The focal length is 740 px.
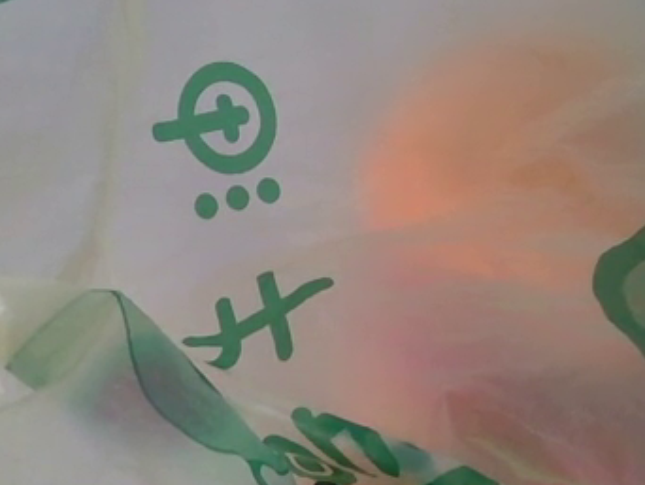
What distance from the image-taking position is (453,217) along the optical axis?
212 mm

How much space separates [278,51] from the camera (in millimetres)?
211

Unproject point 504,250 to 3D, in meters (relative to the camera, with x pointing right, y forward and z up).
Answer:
(0.051, 0.210, -0.002)

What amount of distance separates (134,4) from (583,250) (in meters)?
0.141

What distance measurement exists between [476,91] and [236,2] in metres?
0.072

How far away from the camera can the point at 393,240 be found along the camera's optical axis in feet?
0.701

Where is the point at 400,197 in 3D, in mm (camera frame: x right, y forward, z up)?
(22, 214, 13)

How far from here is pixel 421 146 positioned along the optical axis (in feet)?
0.697

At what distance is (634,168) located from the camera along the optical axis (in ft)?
0.665

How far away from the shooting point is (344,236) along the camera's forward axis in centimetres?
21.5

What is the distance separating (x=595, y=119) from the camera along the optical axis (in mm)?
207

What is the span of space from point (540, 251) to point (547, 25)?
63 mm

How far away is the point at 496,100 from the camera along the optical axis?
21.0 centimetres

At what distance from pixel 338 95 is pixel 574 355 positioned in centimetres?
9.7

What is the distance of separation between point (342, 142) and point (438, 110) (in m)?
0.029

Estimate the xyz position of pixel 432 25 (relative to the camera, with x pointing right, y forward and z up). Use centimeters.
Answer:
(3.1, 20.9, 6.1)

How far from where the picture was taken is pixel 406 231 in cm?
21.3
